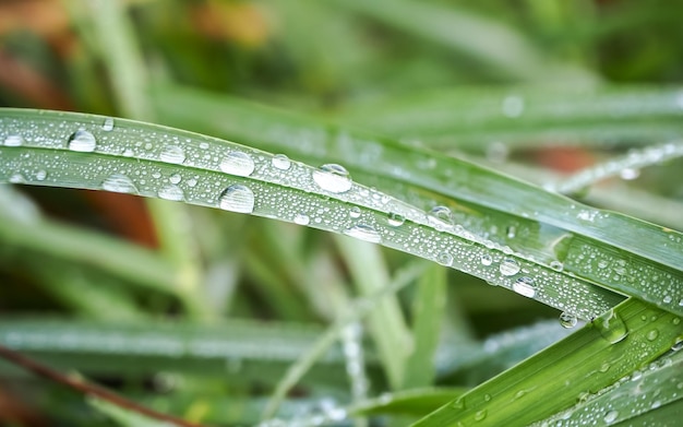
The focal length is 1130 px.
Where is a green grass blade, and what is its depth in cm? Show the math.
Location: (426, 328)
Edge pixels: (416, 387), (435, 265)
Apparent size = √((435 − 416)² + (387 − 265)²) = 123 px
Actual size ≈ 1.2 cm
Distance = focal length × actual size ÷ apparent size = 1130 × 1.2 ÷ 123 = 11.0 cm
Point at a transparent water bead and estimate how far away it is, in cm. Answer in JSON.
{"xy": [333, 178], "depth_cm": 9.2}
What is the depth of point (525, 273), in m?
0.090
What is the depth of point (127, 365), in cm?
13.1
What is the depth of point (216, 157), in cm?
9.0
